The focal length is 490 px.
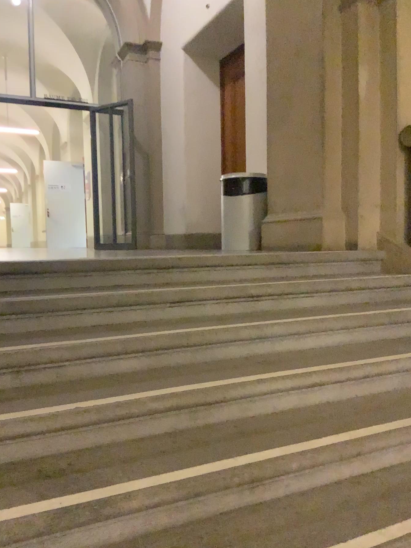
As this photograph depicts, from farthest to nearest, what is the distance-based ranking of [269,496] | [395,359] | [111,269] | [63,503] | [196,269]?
[196,269], [111,269], [395,359], [269,496], [63,503]

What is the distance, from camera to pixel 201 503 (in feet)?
5.04

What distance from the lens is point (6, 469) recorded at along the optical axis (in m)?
1.53

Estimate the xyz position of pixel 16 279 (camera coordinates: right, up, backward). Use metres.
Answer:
(-0.93, -0.03, -2.39)

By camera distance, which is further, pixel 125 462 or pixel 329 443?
pixel 329 443

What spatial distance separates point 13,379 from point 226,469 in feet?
2.81

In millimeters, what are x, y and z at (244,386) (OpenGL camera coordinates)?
(159, -458, -1979)

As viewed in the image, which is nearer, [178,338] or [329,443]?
[329,443]

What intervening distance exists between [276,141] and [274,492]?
9.79 feet

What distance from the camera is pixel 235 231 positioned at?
454cm

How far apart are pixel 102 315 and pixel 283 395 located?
89 centimetres

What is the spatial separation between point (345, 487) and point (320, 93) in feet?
8.94

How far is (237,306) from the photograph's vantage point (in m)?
2.59

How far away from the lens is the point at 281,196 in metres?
3.98

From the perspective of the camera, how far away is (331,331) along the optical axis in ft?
8.11

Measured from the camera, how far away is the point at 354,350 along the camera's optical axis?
2381 mm

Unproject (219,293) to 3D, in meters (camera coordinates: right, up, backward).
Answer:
(0.08, -0.10, -2.70)

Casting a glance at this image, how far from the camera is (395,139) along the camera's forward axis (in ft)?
10.9

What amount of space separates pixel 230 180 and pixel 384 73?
1666mm

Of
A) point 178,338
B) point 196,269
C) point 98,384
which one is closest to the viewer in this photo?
point 98,384

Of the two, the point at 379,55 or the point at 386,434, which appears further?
the point at 379,55

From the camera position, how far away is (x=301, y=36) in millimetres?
3690

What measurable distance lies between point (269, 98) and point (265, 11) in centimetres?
73
